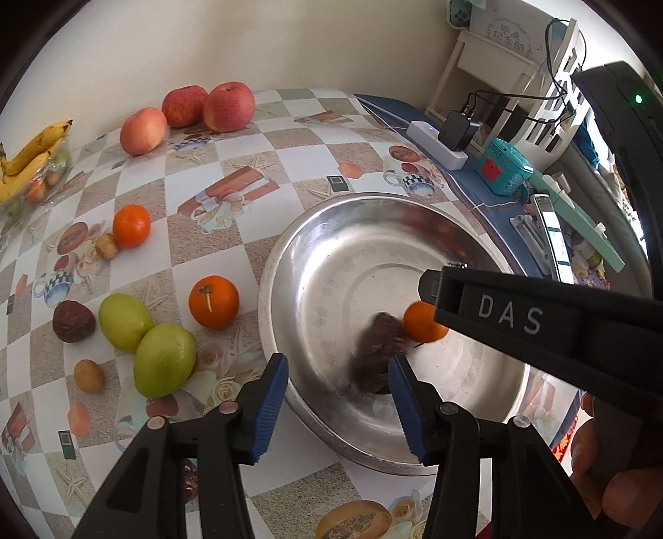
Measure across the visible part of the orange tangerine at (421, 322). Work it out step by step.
Physical size ≈ 3.2 cm
Edges: (410, 304), (433, 342)
Apparent size = √((433 - 410)² + (342 - 304)²) = 44 px
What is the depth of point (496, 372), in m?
0.18
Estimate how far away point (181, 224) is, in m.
0.20
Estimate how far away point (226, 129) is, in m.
0.27
